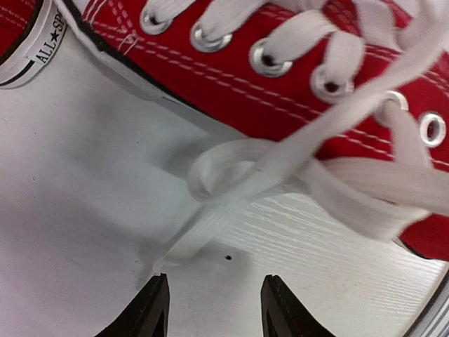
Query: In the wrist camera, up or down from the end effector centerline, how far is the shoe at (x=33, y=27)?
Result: Jog 110 mm up.
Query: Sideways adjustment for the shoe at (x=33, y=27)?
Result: That's 80 mm left.
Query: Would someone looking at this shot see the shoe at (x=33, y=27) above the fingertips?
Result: Yes.
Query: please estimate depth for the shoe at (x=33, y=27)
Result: Close to 69 mm.
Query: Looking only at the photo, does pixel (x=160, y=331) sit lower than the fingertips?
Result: Yes.
